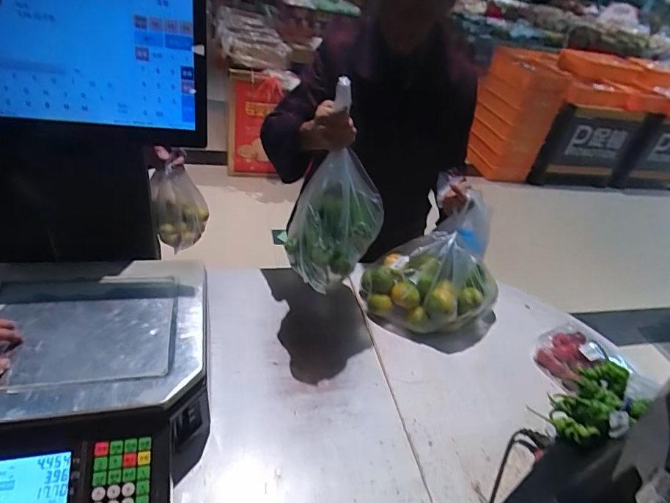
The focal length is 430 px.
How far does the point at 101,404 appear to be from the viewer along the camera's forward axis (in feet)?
1.800

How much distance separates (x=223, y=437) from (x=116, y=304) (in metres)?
0.272

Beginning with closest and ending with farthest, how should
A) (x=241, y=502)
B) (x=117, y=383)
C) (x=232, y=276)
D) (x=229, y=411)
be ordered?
1. (x=117, y=383)
2. (x=241, y=502)
3. (x=229, y=411)
4. (x=232, y=276)

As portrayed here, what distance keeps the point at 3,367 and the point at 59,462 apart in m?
0.140

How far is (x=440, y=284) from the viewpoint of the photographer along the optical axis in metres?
0.900

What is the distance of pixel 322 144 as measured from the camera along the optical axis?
0.722m

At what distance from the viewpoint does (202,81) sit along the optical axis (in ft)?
2.025

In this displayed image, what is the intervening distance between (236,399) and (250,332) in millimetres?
153

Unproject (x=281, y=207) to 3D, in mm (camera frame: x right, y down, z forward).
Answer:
(-343, -286, 2752)

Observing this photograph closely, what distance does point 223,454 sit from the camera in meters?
0.672

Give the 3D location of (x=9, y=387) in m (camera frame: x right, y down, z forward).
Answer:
(-0.412, 0.172, 0.540)

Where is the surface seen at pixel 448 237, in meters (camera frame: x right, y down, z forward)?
(0.239, -0.028, 0.894)

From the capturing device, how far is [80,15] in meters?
0.547

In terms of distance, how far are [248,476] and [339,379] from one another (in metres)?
0.231

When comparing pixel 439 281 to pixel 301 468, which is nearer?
pixel 301 468

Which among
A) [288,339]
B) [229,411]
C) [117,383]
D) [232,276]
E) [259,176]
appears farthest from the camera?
[259,176]

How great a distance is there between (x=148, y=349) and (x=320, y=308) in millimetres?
414

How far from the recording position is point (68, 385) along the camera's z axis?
0.556 m

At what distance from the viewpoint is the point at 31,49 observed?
0.548 m

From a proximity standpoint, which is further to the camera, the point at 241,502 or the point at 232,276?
the point at 232,276

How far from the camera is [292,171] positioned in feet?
2.936

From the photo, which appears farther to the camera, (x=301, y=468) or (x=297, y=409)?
(x=297, y=409)

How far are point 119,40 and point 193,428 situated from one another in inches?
22.37
